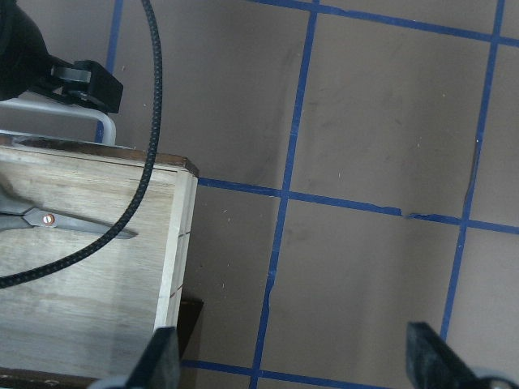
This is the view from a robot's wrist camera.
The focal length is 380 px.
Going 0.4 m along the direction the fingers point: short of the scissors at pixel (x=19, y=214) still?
No.
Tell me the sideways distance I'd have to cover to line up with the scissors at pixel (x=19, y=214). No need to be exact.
Left by 0.25 m.
